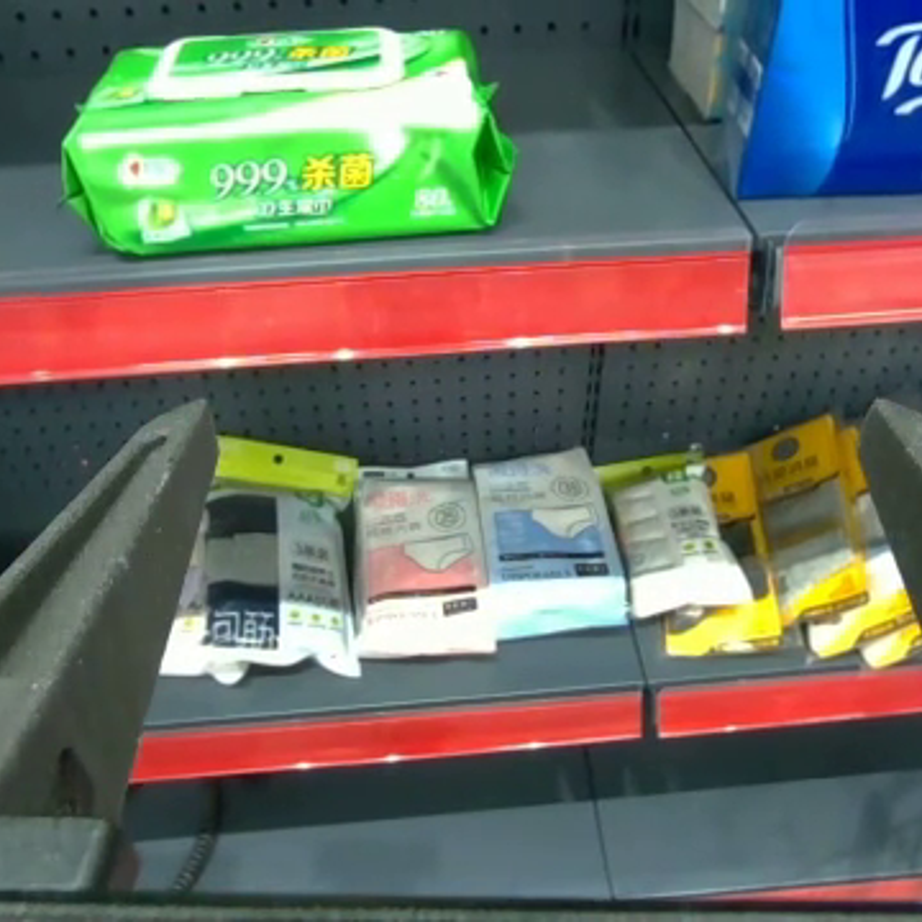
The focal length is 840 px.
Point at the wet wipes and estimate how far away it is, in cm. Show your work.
Position in the image: (295, 131)
Opposite edges: (63, 154), (498, 123)
Size in pixels = √((498 - 63)² + (154 - 123)²) = 436 px
Actual size ≈ 18.8 cm
Depth = focal length · actual size / size in pixels = 840 · 18.8 / 436 = 36.2 cm
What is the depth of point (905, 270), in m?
0.404
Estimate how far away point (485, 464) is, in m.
0.825
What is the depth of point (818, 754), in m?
1.119
